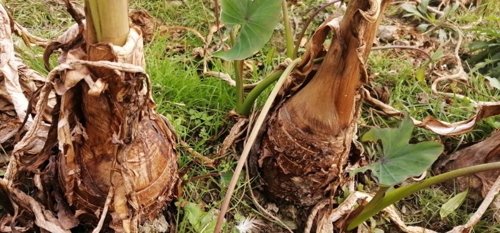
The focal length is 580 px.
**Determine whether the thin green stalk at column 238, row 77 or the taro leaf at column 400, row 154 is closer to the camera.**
taro leaf

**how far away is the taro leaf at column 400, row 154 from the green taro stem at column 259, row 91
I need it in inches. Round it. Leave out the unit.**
9

